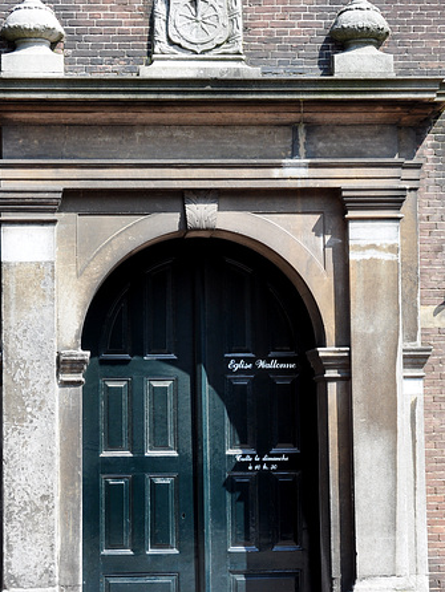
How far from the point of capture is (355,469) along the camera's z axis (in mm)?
7717

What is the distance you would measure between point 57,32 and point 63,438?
3115 mm

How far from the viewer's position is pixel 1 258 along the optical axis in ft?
25.1

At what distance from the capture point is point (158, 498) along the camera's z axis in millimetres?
8047

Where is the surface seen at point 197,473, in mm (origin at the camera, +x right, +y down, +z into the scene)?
(-202, 1417, 8081)

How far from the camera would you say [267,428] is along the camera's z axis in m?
8.23

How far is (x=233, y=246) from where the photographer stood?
27.2 feet

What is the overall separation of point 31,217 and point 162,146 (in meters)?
1.14

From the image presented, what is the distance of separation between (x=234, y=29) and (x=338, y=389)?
9.62 ft

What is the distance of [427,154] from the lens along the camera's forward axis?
822 cm

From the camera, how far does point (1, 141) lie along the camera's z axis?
771 centimetres

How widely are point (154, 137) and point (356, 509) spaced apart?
3.23 m

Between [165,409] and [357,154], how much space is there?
2.52 meters

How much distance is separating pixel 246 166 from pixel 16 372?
2.35 metres

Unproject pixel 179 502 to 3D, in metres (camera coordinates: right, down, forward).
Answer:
(-0.34, 1.65, 8.07)

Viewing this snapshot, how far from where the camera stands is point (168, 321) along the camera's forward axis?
818 cm

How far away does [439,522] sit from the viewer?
7.96 metres

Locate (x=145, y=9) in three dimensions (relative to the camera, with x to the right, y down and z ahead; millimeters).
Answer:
(-611, -2269, 8056)
